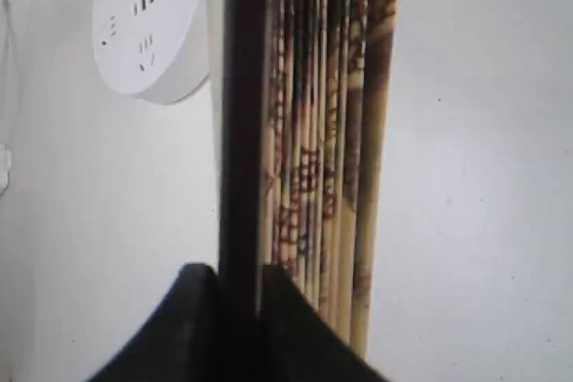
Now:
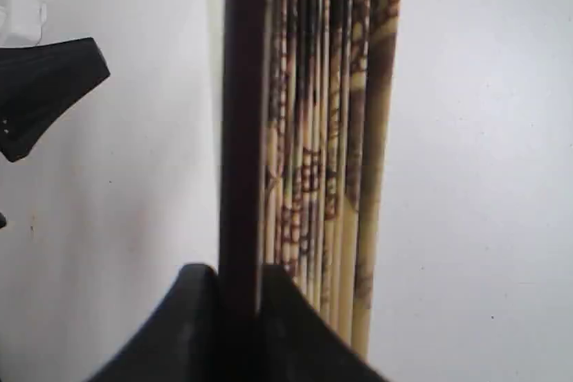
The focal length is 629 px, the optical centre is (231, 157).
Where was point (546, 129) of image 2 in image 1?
[430, 345]
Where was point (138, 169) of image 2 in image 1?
[95, 332]
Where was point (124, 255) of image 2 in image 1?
out of view
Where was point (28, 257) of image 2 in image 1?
out of view
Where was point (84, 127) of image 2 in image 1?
[47, 281]
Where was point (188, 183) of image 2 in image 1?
hidden
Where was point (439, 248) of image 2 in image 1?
out of view
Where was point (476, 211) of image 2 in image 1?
out of view
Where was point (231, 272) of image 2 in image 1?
on the gripper
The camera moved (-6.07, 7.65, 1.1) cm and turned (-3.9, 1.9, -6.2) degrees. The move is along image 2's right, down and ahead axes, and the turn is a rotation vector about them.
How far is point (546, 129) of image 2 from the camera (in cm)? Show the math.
Match in image 1: (430, 345)
Lens distortion: small
Corrected for the turn = (430, 345) rotated by (3.9, -1.9, 6.2) degrees = (385, 316)
Disparity in y = 316 - 129 = 187 px
Pixels from centre = 316 - 157 = 159 px
Depth = (focal length * move down - pixels from centre * move ahead) / disparity = (629 * 7.65 - 159 * 1.1) / 187 = (4811.85 - 174.9) / 187 = 4636.95 / 187 = 24.8 cm
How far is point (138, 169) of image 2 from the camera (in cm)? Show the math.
Match in image 1: (95, 332)
Lens distortion: small
Corrected for the turn = (95, 332) rotated by (3.9, -1.9, 6.2) degrees = (60, 271)
Disparity in y = 271 - 169 = 102 px
Pixels from centre = 271 - 157 = 114 px
Depth = (focal length * move down - pixels from centre * move ahead) / disparity = (629 * 7.65 - 114 * 1.1) / 102 = (4811.85 - 125.4) / 102 = 4686.45 / 102 = 45.9 cm
